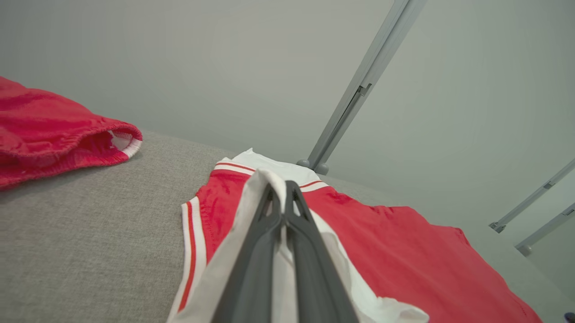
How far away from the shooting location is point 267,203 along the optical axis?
0.094m

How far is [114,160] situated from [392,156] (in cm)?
72.7

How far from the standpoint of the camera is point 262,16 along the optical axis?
17.38 inches

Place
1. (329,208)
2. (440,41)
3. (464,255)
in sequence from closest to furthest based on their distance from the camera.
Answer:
(329,208) < (464,255) < (440,41)

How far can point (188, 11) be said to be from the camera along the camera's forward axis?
417 millimetres

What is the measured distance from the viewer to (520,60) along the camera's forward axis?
22.64 inches

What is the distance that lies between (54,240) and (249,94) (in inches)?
18.30

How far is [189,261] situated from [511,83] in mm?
917

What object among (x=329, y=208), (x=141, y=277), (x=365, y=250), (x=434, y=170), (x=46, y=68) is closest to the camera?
(x=141, y=277)

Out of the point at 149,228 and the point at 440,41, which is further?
the point at 440,41

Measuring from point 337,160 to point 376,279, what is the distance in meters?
0.518

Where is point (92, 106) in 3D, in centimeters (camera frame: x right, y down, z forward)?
(-45.0, -15.0, 48.7)

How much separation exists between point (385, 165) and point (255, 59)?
20.76 inches

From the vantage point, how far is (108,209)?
0.164 meters

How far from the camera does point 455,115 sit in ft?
2.156

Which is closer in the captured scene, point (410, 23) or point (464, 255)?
point (464, 255)

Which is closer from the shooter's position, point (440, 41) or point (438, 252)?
point (438, 252)

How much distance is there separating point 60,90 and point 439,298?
2.500ft

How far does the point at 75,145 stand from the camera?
0.162 metres

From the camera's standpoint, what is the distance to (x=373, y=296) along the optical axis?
19.3 cm

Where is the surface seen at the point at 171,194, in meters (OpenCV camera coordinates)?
(-0.108, 0.021, 0.202)

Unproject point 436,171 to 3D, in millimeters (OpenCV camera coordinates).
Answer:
(538, -2, 788)

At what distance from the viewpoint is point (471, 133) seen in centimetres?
70.4
